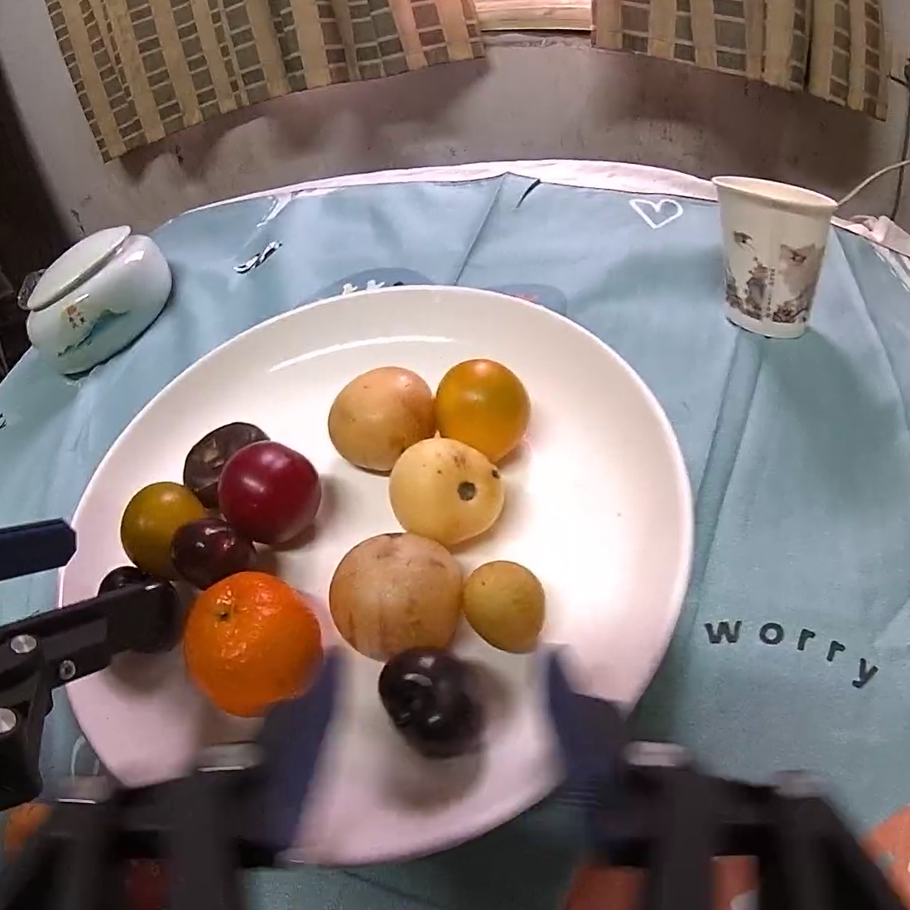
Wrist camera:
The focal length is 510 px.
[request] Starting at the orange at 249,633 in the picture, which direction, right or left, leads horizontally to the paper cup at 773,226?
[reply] right
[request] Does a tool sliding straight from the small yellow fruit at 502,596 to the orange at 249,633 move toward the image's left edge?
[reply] yes
